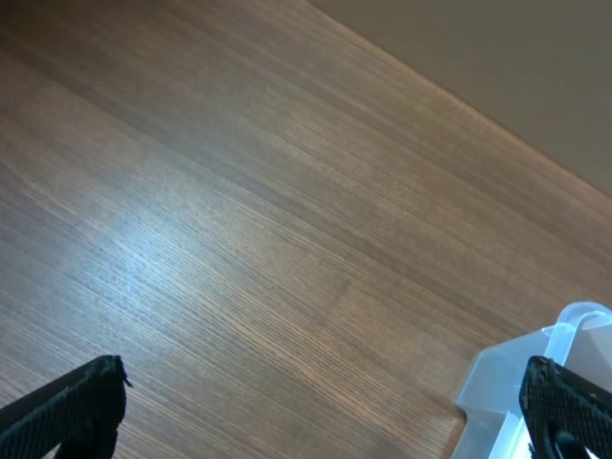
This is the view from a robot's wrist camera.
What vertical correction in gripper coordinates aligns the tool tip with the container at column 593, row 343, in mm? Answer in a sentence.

The gripper's vertical error to the container at column 593, row 343, expressed in its own frame, is 139 mm down.

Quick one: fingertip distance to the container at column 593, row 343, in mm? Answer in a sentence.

The distance separating the container at column 593, row 343 from the fingertips is 296 mm.

